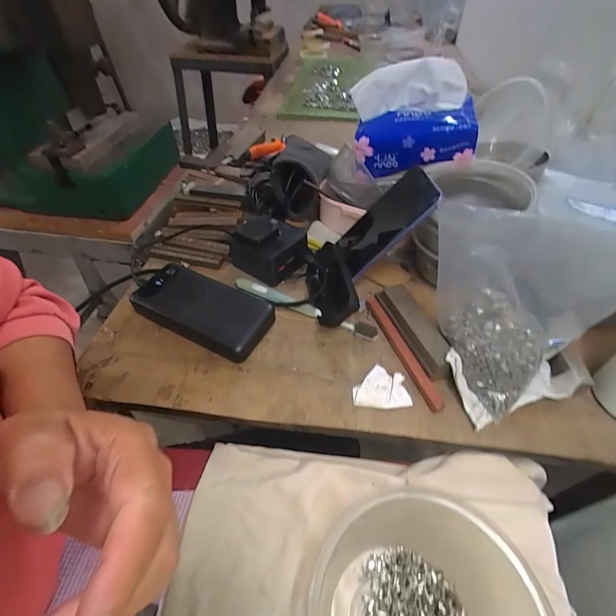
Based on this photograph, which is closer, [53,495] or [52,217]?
[53,495]

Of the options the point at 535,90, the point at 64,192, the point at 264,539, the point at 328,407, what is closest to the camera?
the point at 264,539

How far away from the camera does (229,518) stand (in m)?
0.294

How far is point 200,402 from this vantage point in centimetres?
34.1

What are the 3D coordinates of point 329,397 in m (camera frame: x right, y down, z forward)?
(0.021, 0.086, 0.341)

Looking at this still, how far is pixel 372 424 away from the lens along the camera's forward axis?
32.4 cm

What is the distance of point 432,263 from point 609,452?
0.242 m

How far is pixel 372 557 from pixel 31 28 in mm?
745

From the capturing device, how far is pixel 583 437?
1.043 feet

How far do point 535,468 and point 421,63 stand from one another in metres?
0.451

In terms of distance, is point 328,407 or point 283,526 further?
point 328,407

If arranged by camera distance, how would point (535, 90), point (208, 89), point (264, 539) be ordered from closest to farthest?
point (264, 539)
point (535, 90)
point (208, 89)

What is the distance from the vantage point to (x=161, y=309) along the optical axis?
0.388m

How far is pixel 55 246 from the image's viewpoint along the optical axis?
2.053 ft

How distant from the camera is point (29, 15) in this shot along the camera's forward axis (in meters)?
0.469

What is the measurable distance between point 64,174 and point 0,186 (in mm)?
165

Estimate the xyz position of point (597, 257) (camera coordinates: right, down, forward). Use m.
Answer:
(0.251, -0.044, 0.305)

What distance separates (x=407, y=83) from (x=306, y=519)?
47.1cm

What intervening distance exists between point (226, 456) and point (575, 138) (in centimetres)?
58.8

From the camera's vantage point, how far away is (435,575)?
273 mm

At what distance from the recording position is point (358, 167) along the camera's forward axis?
0.457 m

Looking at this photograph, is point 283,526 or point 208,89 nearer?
point 283,526

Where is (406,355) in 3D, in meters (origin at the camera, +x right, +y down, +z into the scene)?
(0.101, 0.049, 0.364)
